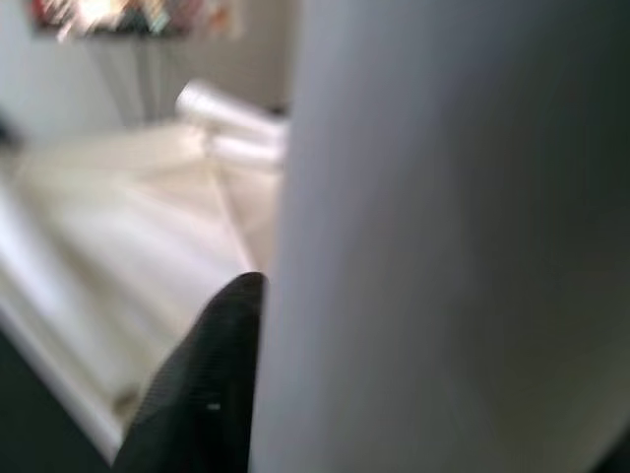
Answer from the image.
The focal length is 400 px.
Give me the range from the camera to the spot at 521,137. I need it in inches. Format: JSON
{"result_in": 1.4}
The spot at 200,330 or the spot at 512,218: which one is farther away from the camera? Format: JSON
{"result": "spot at 200,330"}
What is the distance between the camera and the leg seen at 442,245 (inches)? Format: JSON
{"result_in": 1.5}
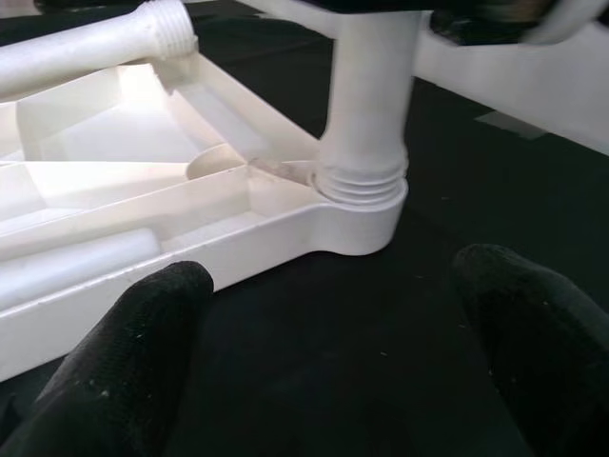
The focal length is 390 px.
Give me the range from the camera to the corner socket seen at 363,205. I need it in inches. Format: JSON
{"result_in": 8.0}
The spot at 187,370 or the spot at 383,399: which one is farther away from the camera? Format: JSON
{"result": "spot at 383,399"}
What is the distance between the camera and the spot at 299,201 (inches)? Format: JSON
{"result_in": 8.3}
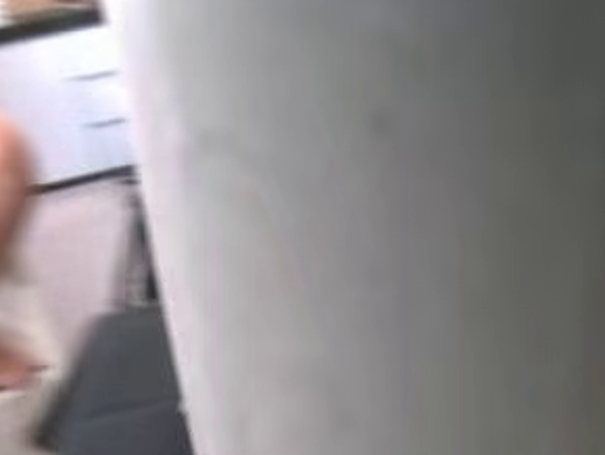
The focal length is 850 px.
Give me the range from the camera to the leg seen at 562,312. I need it in inches. Format: JSON
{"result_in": 1.6}
What is the distance between the camera and the spot at 324,59 (inches)? Format: JSON
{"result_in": 1.6}
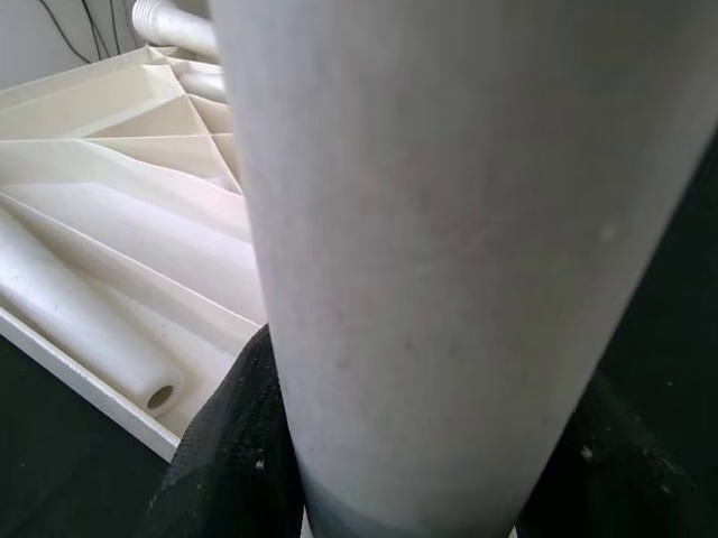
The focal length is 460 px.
Give me the range from the camera to the spot at 570,200. I need it in inches. Format: JSON
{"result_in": 1.6}
What is the distance between the camera and the spot at 454,508 (inches)? Format: JSON
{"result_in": 2.2}
